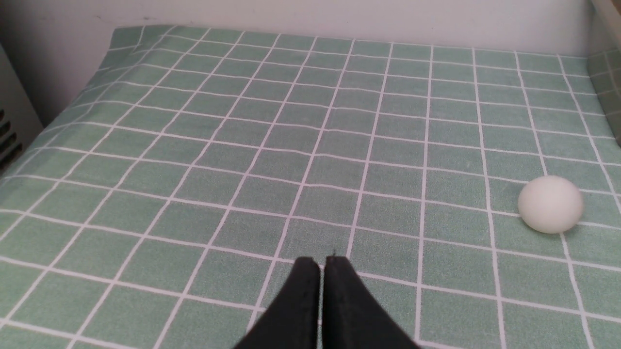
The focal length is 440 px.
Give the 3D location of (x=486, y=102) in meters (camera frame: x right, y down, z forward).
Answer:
(0.164, -0.073, 0.414)

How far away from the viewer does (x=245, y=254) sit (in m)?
0.284

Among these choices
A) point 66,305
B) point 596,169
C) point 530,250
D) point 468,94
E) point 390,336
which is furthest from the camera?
point 468,94

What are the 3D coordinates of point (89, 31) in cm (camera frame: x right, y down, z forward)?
(-29.3, -19.6, 58.0)

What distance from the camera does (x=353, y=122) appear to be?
39.1 cm

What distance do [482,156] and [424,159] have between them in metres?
0.048

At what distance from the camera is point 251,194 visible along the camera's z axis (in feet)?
1.064

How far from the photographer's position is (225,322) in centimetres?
24.8

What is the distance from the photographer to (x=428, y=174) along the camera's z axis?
340 millimetres

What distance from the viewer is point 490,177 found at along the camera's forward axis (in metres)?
0.338

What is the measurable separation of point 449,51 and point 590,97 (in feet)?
0.483

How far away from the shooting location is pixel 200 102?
415 mm

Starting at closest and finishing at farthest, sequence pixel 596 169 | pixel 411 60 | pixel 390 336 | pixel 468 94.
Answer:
1. pixel 390 336
2. pixel 596 169
3. pixel 468 94
4. pixel 411 60

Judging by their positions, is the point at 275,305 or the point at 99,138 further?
the point at 99,138

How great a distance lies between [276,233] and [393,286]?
0.084 meters

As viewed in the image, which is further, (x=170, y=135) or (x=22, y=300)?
(x=170, y=135)

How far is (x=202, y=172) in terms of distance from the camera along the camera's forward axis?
1.122ft

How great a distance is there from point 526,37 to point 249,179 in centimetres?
35.4

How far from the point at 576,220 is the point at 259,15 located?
1.312 feet

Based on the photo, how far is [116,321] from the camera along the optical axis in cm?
24.9

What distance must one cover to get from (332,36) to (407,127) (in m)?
0.193

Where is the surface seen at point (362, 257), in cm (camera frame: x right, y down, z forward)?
(3.2, 5.0, 28.1)

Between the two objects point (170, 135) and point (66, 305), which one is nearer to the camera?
point (66, 305)
